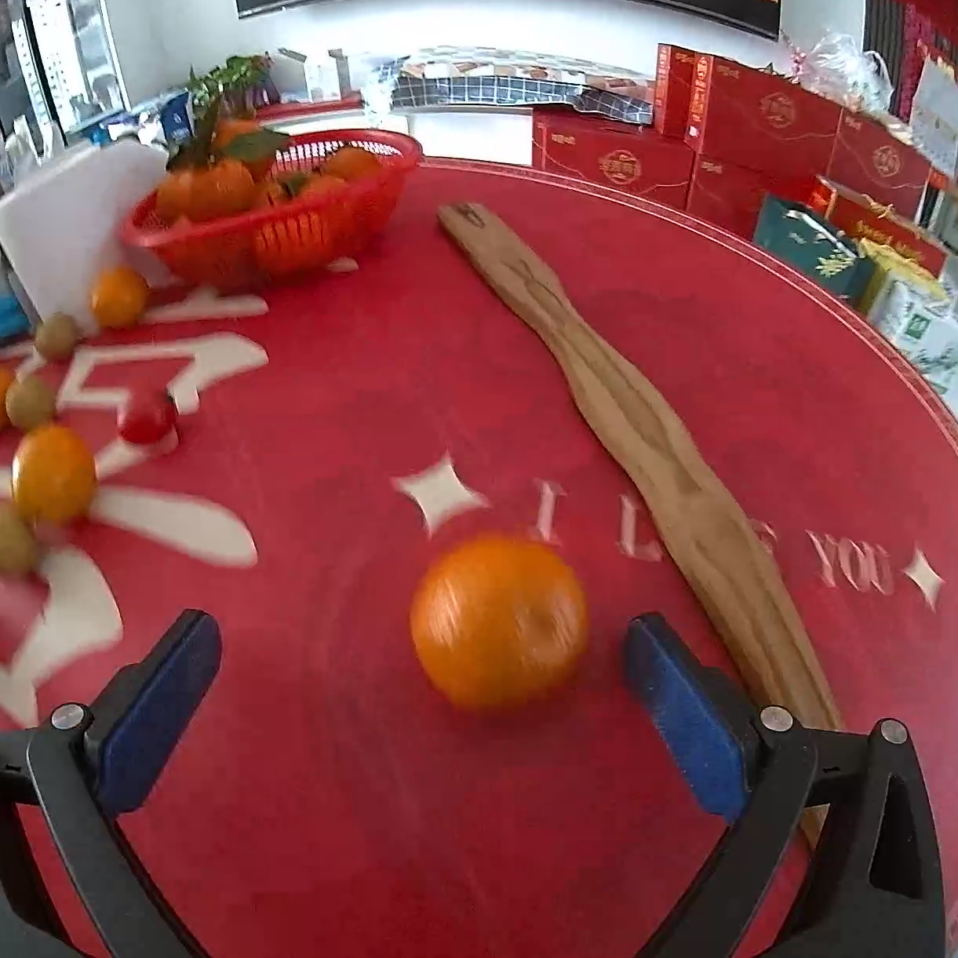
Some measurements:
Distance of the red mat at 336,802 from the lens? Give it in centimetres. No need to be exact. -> 9 cm
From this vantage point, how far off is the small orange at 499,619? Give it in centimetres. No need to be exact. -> 9 cm
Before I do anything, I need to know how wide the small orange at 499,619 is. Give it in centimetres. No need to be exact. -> 4 cm
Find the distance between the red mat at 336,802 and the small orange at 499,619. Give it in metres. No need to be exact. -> 0.06 m
